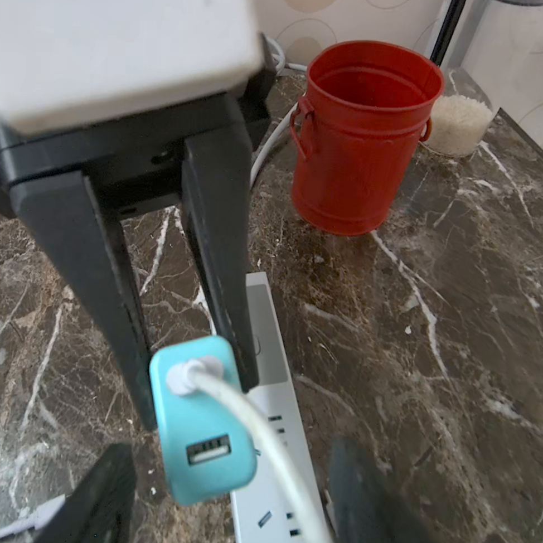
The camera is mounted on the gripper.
Prompt: So is the red bucket located at (x=375, y=86) left of the fingers, or right of them?
Response: right

Prompt: Determine if the end effector, advanced 10cm along its pointing direction, would still be short of the red bucket located at (x=375, y=86).
Response: Yes.

Prompt: How far ahead of the fingertips is the teal charger plug located at (x=208, y=446), measured along the gripper's pointing direction? (Unit: centimeters) Leave out the unit.
Response: 0.8

Prompt: Figure out if the end effector must move up or down in its own image frame to point at the red bucket located at (x=375, y=86).
Response: up

Prompt: left/right distance from the fingertips to the teal charger plug located at (x=208, y=446)
(Unit: centimeters) Leave out the unit. Use signs: + is right.
Response: -0.7

